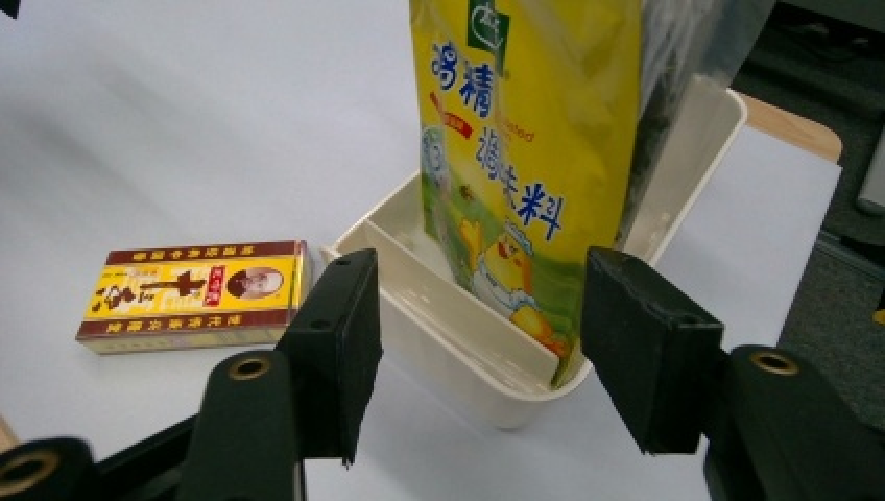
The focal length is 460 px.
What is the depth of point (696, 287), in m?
0.302
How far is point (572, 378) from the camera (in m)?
0.168
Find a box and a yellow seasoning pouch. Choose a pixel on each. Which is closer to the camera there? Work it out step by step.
Box: pixel (197, 297), depth ≈ 26.1 cm
Yellow seasoning pouch: pixel (527, 63), depth ≈ 14.1 cm
Compare the depths: 14.1 < 26.1
Closer to the camera: yellow seasoning pouch
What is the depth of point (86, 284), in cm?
29.0
